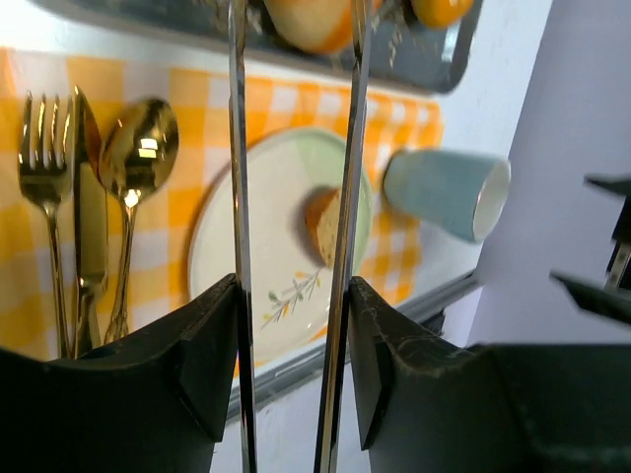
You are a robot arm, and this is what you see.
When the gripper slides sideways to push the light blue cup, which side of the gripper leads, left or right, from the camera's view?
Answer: right
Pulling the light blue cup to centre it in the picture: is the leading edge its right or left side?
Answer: left
